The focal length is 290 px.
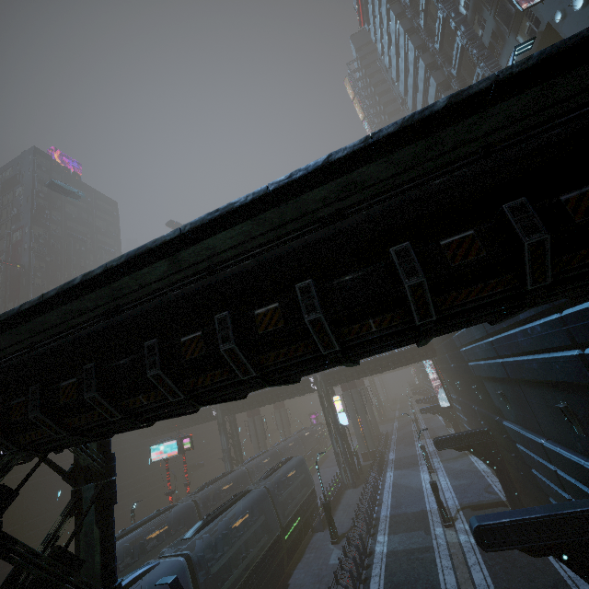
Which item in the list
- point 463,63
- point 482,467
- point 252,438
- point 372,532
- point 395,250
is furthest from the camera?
point 252,438

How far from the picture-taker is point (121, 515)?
1344 inches

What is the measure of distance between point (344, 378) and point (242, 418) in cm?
4078

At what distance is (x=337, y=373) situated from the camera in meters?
33.0

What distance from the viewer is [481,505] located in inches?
789

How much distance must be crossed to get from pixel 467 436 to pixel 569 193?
20.8 metres

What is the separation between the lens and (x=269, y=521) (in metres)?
19.6

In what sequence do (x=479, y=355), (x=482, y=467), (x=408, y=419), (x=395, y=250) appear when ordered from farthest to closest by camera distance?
1. (x=408, y=419)
2. (x=482, y=467)
3. (x=479, y=355)
4. (x=395, y=250)

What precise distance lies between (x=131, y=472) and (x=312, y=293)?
149 feet

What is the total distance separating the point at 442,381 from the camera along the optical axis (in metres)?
32.7

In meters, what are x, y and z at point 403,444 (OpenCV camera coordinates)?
(15.66, 21.60, 42.28)

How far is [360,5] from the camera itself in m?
44.4

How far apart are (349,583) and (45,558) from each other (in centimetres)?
1513

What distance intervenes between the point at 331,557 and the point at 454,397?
19.2m

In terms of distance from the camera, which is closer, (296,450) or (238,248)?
(238,248)

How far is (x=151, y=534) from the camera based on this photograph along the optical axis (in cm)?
1847

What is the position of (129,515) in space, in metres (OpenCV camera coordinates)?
(-19.65, 26.33, 35.03)

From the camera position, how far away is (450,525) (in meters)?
18.4

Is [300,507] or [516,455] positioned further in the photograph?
[300,507]

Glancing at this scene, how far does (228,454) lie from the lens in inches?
1387

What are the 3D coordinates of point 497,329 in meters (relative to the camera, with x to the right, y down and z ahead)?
(7.82, 1.33, 11.35)

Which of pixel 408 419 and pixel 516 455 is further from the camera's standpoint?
pixel 408 419

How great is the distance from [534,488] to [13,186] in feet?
261
